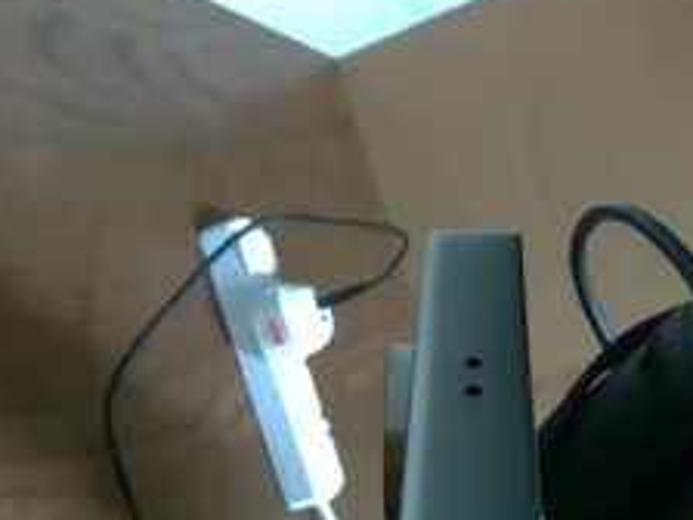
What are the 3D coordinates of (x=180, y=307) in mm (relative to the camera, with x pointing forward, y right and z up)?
(669, -103, -31)

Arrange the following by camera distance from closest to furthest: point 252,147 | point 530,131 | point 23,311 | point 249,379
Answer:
1. point 23,311
2. point 249,379
3. point 252,147
4. point 530,131

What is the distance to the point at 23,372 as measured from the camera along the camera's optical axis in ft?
1.692

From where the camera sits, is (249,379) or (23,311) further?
(249,379)

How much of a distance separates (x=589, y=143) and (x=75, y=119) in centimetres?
57.6

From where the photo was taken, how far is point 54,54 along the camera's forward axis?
2.083ft

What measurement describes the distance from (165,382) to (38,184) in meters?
0.138

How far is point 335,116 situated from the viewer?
42.71 inches

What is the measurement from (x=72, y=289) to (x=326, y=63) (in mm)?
606

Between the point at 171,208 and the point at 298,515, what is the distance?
23.0 centimetres

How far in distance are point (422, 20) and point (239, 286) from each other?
51.3 cm

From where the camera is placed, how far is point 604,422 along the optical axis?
0.844ft

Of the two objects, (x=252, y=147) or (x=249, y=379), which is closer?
(x=249, y=379)

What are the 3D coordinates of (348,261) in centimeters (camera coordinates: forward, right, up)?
(98.0, 0.5, -0.2)

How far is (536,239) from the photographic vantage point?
105.2 centimetres

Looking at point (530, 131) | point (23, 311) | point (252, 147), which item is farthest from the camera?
point (530, 131)

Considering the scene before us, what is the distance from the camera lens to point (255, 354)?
2.319 ft

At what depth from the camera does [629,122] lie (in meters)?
1.012

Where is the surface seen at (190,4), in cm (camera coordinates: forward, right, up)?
(84.0, -12.2, 20.7)

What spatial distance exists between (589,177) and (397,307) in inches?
9.63

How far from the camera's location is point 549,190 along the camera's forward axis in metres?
1.047

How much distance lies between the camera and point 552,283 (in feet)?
3.427
